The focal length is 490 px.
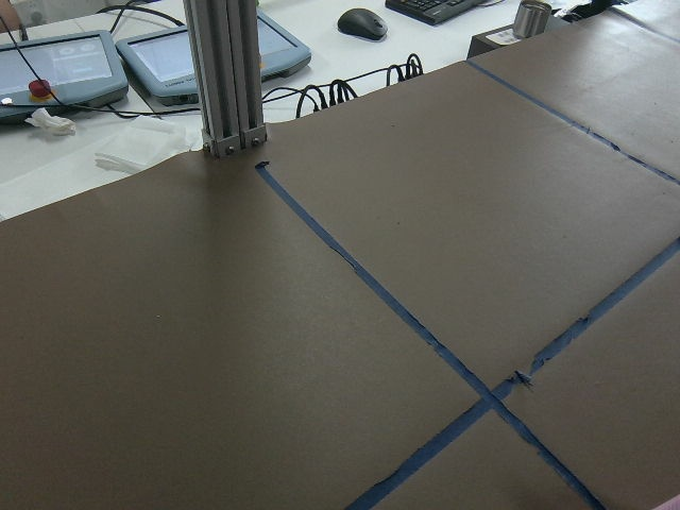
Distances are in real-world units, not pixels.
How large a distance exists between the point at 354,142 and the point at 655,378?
0.391 metres

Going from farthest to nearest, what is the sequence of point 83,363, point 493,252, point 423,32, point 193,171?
1. point 423,32
2. point 193,171
3. point 493,252
4. point 83,363

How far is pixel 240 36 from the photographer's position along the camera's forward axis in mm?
477

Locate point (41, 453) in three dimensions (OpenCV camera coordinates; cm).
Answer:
(-20.2, 13.2, 33.3)

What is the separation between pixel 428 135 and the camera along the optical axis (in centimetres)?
61.9

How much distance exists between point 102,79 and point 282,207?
0.487 metres

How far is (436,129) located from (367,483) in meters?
0.446

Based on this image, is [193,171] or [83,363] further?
[193,171]

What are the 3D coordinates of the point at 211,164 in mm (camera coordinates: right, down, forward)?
(-143, -104, 551)

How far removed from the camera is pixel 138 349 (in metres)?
0.391

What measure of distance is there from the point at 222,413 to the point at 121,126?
57.2cm

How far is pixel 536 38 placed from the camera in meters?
0.836

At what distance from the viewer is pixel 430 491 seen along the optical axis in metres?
0.332

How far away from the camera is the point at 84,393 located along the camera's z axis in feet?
1.193

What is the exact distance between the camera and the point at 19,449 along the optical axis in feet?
1.094

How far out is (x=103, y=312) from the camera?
16.20 inches

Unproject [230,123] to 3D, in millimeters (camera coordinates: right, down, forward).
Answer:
(-119, -144, 532)

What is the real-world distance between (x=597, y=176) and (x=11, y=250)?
0.625m

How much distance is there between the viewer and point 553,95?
27.83 inches

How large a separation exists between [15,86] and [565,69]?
85.4 centimetres

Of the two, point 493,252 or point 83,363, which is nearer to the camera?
point 83,363

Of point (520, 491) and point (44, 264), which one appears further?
point (44, 264)

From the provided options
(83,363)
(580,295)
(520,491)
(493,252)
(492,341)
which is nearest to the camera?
(520,491)
